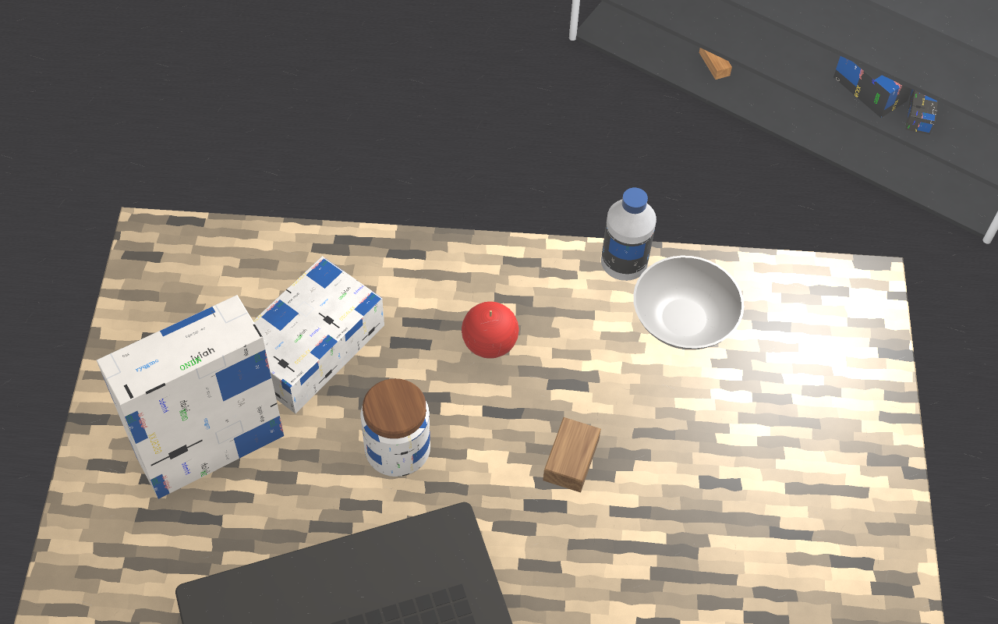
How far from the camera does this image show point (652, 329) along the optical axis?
1.753 metres

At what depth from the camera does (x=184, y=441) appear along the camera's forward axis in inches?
61.59

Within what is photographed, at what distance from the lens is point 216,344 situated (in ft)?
4.873

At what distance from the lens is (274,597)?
1.557 m

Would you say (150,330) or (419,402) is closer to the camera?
(419,402)

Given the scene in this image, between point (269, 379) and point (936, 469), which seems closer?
point (269, 379)

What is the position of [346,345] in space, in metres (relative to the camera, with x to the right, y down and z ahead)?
(-0.182, 0.040, 1.704)

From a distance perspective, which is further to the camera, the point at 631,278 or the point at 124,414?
the point at 631,278

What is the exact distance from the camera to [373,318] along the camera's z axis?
1.726m

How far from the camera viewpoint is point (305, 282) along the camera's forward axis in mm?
1721

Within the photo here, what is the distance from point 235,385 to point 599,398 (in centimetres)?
44.4

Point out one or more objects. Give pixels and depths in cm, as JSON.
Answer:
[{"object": "bottle", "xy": [628, 235], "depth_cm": 173.2}]

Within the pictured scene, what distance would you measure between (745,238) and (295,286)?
113.0 cm

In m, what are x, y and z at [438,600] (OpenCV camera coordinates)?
(-0.066, 0.315, 1.559)

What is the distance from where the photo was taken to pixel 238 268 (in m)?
1.806

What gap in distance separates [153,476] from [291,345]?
8.61 inches

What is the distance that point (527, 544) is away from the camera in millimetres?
1611

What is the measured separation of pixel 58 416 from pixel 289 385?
2.890 ft
